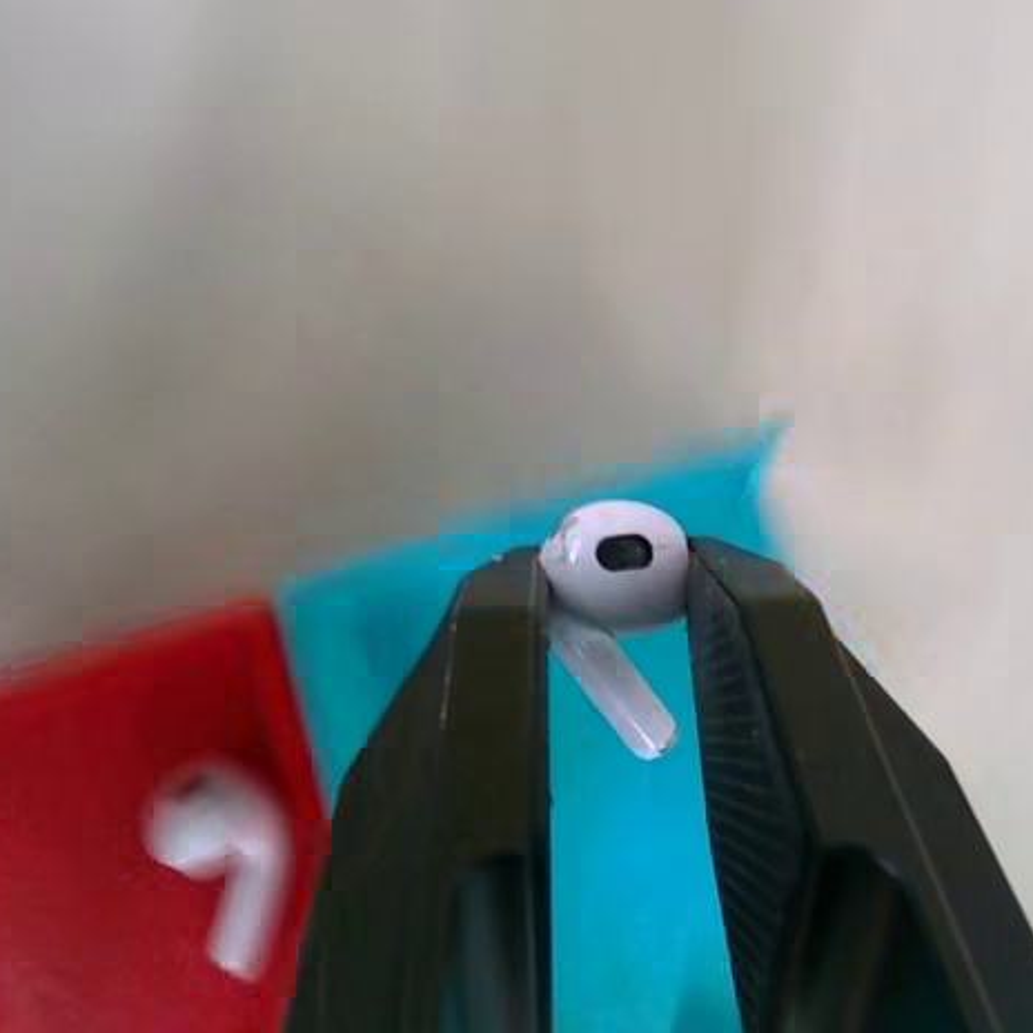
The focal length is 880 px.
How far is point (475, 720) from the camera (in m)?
0.065
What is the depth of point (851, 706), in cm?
6.6
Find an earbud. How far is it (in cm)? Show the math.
Position in the image: (212, 820)
Endpoints: (182, 775), (273, 931)
Size in pixels = sqrt((273 - 182)^2 + (931 - 775)^2) = 181 px
Actual size ≈ 2.7 cm
Depth = focal length * actual size / size in pixels = 880 * 2.7 / 181 = 13.1 cm
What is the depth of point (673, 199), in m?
0.163
